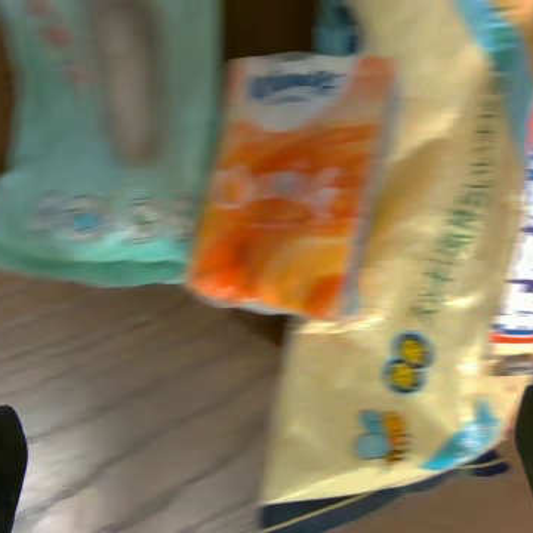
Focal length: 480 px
> If I put my fingers on the left side of the teal packet at 86,148, from the camera's view, are they between the teal packet at 86,148 and the orange packet at 293,193?
no
> If I crop a thin strip at a time from the left side, which of the teal packet at 86,148 or the orange packet at 293,193 stays in the picture longer?
the orange packet
> In a 1x2 grid whose cells are indexed by increasing x, which cell contains the yellow bag at 440,267, column 0 or column 1?
column 1
